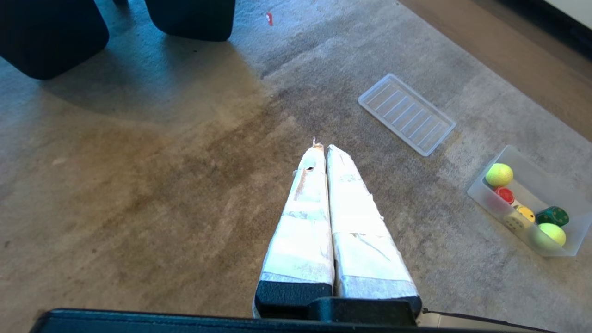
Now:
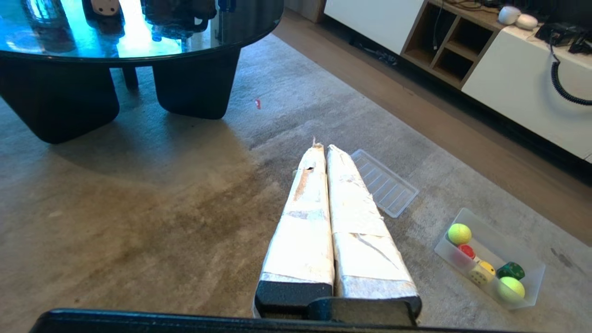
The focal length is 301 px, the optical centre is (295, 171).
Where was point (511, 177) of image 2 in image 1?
[570, 103]
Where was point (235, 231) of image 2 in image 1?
[248, 174]
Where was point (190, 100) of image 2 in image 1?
[189, 18]
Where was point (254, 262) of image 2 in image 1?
[269, 209]
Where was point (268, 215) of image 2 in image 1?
[284, 155]
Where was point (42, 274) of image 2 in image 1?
[56, 225]
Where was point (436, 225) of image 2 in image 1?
[472, 163]
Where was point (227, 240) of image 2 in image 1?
[240, 185]
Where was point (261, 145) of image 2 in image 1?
[274, 72]
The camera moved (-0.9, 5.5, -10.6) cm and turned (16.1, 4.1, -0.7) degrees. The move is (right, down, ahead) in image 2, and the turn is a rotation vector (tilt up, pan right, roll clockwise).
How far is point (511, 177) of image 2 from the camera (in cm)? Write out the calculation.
Same point in image 1: (570, 103)
Lens distortion: small
Without the rotation = (570, 103) rotated by (-16.1, -4.1, 0.7) degrees = (528, 193)
Disparity in x = 528 - 511 = 17 px
Pixels from centre = 528 - 295 = 233 px
Depth = (focal length × move right - pixels from centre × move ahead) / disparity = (301 × (-0.9) - 233 × (-10.6)) / 17 = (-270.9 - (-2469.8)) / 17 = 2198.9 / 17 = 129.3 cm
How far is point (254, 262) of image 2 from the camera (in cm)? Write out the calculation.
Same point in image 1: (269, 209)
Lens distortion: small
Without the rotation = (269, 209) rotated by (-16.1, -4.1, 0.7) degrees = (243, 301)
Disparity in y = 301 - 262 = 39 px
Pixels from centre = 301 - 171 = 130 px
Depth = (focal length × move down - pixels from centre × move ahead) / disparity = (301 × 5.5 - 130 × (-10.6)) / 39 = (1655.5 - (-1378)) / 39 = 3033.5 / 39 = 77.8 cm
